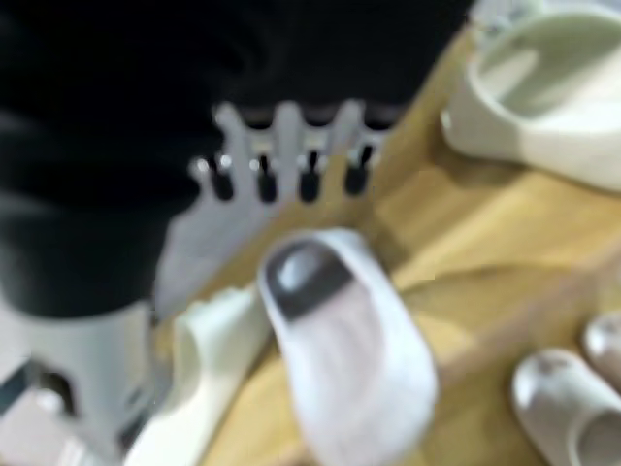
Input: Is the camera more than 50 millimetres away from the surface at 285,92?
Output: Yes
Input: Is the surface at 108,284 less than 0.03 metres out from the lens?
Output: No
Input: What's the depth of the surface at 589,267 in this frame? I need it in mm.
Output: 140 millimetres
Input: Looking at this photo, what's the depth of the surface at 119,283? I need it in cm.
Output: 7.4 centimetres
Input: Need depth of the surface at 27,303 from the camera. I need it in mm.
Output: 71 millimetres
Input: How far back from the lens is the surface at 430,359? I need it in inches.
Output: 5.4 inches
